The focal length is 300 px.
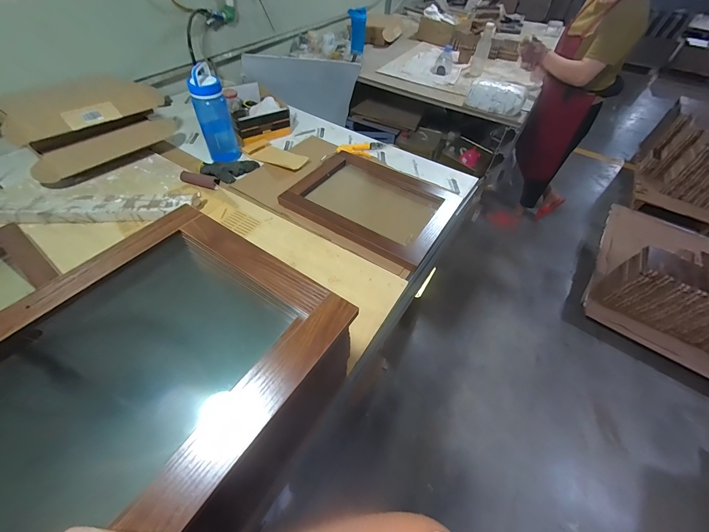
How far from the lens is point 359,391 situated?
1388 millimetres

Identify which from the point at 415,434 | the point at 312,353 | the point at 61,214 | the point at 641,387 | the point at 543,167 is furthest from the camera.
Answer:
the point at 543,167

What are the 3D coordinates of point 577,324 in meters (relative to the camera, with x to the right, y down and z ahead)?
(1.339, 0.351, 1.809)

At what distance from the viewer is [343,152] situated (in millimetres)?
1142

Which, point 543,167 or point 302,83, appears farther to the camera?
point 543,167

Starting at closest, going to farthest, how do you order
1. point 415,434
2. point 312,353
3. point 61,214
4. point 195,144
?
point 312,353
point 61,214
point 195,144
point 415,434

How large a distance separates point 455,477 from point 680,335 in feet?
4.911

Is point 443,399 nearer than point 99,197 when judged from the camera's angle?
No

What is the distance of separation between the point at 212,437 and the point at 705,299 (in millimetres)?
2266

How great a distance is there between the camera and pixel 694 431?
148.9 cm

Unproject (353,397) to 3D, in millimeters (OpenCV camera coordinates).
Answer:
(-5, 597, 1370)

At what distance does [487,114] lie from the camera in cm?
145.8

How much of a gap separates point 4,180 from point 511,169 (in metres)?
2.664

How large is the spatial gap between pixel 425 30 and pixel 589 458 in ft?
8.721

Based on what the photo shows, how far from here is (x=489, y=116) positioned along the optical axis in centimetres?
147.2

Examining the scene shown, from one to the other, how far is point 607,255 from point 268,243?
7.432ft

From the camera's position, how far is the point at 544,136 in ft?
6.211

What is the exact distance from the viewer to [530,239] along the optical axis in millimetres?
2306

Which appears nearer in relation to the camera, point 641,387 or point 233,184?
point 233,184

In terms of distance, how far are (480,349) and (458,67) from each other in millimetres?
1629

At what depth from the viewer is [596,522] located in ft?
4.098

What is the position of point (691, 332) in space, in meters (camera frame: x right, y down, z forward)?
(1.822, 0.361, 1.631)

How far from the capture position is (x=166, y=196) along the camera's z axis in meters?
0.889
